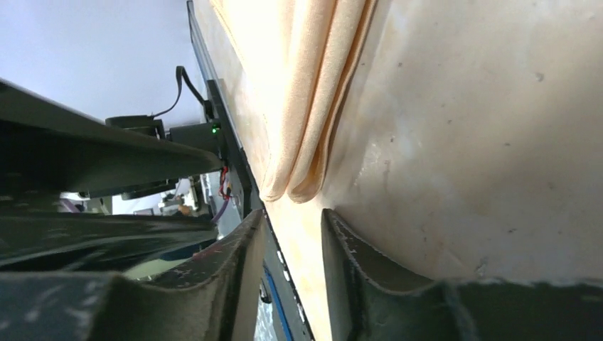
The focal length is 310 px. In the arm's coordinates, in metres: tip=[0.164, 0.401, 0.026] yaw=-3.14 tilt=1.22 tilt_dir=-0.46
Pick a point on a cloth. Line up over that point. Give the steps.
Cloth: pixel (296, 37)
Going straight down, the gripper lands at: (293, 214)
Gap right in the image ≈ 0.013 m
Gap up in the image ≈ 0.080 m
Image right, in the arm's axes = (cos(yaw), sin(yaw)) = (cos(-3.14), sin(-3.14)) = (-1.000, -0.002)
Image up, in the arm's axes = (-sin(yaw), cos(yaw)) = (0.002, -1.000)
Move = gap right × image right + gap up × image up = 0.013 × (-1.000, -0.002) + 0.080 × (0.002, -1.000) = (-0.013, -0.080) m
Goal = tip + move = (0.164, 0.401) + (-0.013, -0.080) = (0.151, 0.321) m
Distance to move = √((-0.013)² + (-0.080)²) = 0.081 m
Lined up before the move (within 0.02 m)? 0.081 ≥ 0.02, so no
